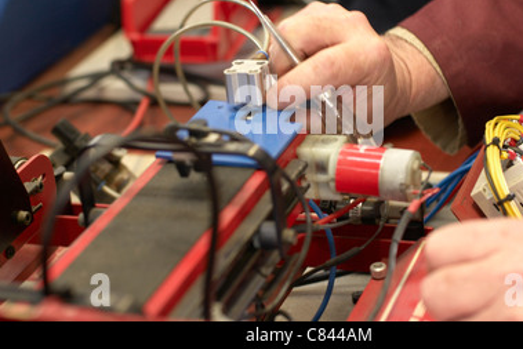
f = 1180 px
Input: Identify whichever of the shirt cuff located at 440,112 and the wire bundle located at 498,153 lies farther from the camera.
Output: the shirt cuff
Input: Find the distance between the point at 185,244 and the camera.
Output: around 71.7 cm
